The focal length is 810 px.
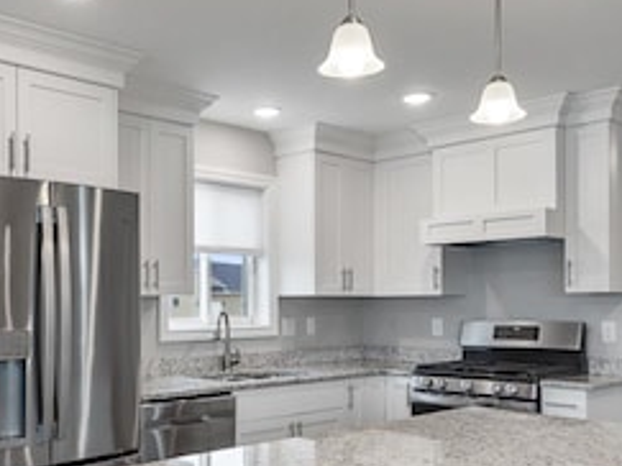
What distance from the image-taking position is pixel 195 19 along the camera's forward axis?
323 centimetres

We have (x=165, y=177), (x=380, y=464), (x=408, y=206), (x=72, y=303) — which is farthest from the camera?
(x=408, y=206)

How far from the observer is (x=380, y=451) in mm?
2137

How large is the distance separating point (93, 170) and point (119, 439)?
1.16 meters

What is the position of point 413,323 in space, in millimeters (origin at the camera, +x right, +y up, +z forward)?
(670, -633, 5630)

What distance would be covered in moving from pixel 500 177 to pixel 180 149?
184 centimetres

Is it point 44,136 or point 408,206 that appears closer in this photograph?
point 44,136

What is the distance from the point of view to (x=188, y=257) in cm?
426

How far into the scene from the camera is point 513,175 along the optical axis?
15.7 feet

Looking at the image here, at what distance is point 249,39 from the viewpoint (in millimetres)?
3499

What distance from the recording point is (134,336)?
3.25 m

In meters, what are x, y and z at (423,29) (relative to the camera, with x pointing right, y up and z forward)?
(0.43, 0.81, 3.47)

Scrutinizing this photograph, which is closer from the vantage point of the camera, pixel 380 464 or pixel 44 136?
pixel 380 464

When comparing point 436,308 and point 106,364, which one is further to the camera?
point 436,308

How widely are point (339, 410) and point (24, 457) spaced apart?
2.23 metres

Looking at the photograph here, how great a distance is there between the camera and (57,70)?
3.34 metres

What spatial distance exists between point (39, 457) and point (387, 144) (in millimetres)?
3368

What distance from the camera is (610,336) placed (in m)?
4.75

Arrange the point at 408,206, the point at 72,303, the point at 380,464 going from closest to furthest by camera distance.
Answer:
the point at 380,464 < the point at 72,303 < the point at 408,206

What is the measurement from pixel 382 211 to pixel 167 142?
6.03 ft

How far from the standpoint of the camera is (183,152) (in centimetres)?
430

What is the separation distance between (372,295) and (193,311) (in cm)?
140

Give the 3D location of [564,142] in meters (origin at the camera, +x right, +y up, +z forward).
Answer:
(1.34, 0.47, 4.69)
